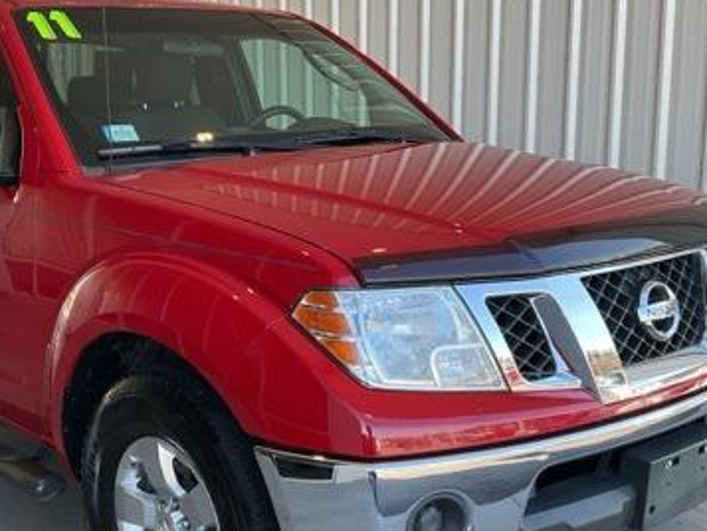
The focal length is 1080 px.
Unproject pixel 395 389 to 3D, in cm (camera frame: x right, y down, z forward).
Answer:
(8, 25, 219)

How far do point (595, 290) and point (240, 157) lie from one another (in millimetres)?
1199

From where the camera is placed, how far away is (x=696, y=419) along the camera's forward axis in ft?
8.54

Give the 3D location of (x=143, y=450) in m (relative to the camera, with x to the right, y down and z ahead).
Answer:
(-0.52, 0.46, 2.63)

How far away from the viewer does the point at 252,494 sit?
2306 millimetres

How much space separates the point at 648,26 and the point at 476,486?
456cm

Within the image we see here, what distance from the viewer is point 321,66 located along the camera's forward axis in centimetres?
402

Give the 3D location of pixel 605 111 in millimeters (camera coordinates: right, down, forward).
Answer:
(1428, -870, 6399)

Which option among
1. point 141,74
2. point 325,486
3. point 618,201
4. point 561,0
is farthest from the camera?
point 561,0

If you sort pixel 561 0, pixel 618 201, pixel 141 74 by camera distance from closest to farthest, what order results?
1. pixel 618 201
2. pixel 141 74
3. pixel 561 0

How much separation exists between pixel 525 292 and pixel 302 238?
1.60ft

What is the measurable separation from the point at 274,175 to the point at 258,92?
89 centimetres

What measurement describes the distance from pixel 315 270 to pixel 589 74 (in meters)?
4.57

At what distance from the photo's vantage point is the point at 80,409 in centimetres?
293

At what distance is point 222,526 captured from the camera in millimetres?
2384

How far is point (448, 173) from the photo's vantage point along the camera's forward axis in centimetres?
306

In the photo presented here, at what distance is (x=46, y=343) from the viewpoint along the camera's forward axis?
2966 mm

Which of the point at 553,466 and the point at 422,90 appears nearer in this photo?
the point at 553,466

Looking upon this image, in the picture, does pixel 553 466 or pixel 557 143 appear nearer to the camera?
pixel 553 466

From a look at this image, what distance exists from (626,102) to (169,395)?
445cm

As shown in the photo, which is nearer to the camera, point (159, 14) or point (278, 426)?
point (278, 426)

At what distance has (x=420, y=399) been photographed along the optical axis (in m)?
2.19

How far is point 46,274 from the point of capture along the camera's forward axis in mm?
2945
